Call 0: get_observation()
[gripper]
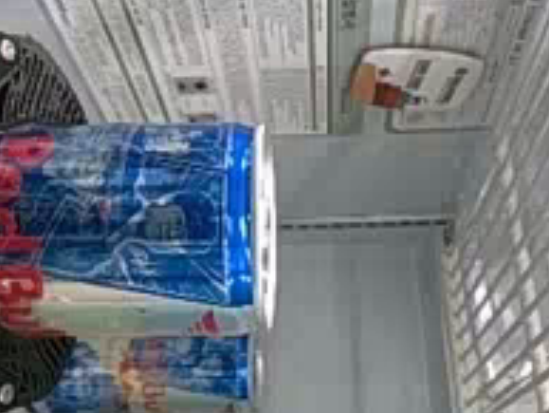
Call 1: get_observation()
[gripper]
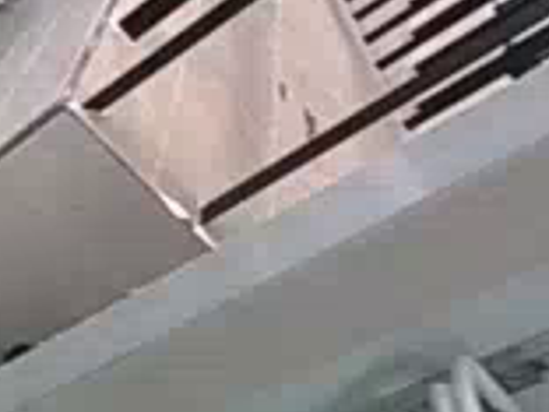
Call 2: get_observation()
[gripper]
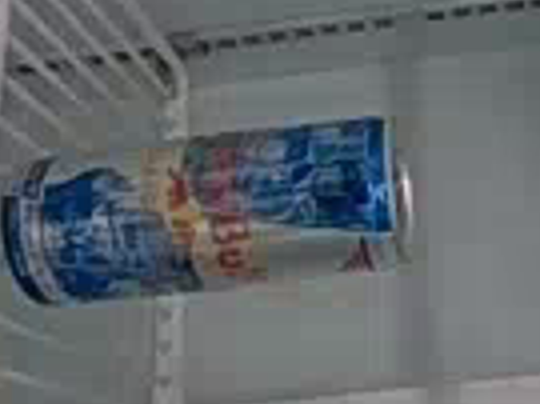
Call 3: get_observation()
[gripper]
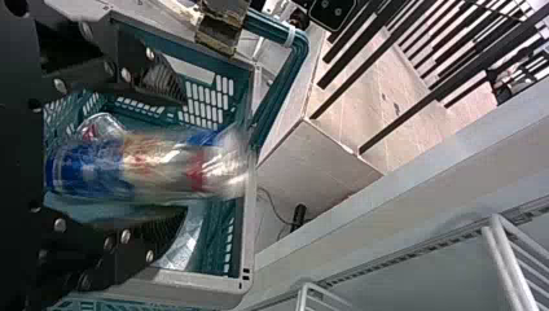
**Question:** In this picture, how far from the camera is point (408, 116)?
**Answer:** ~1.188m.

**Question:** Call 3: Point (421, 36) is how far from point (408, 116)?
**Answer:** ~2.914m.

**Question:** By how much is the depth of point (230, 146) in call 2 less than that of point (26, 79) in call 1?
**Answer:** 1.162m.

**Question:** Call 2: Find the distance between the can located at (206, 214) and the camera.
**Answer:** ~0.289m.

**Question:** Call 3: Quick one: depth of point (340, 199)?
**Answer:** ~1.475m.

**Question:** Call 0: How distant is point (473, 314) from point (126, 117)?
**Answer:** ~0.272m.

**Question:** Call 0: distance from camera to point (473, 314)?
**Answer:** ~0.433m.

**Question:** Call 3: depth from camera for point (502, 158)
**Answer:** ~0.230m.

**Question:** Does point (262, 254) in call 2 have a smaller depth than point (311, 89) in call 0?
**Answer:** Yes.

